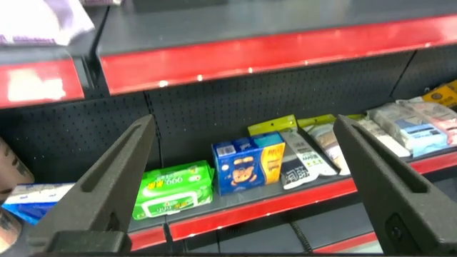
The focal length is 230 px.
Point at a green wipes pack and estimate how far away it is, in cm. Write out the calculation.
Pixel: (175, 186)
Endpoints: (168, 168), (176, 212)
Size in the image = sqrt((176 - 168)^2 + (212 - 168)^2) = 45 px
Physical size ≈ 10.5 cm
Distance from the camera = focal length * physical size / size in the image = 230 * 10.5 / 45 = 53.7 cm
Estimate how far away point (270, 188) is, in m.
0.592
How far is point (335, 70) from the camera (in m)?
0.689
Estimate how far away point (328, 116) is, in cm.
78.5
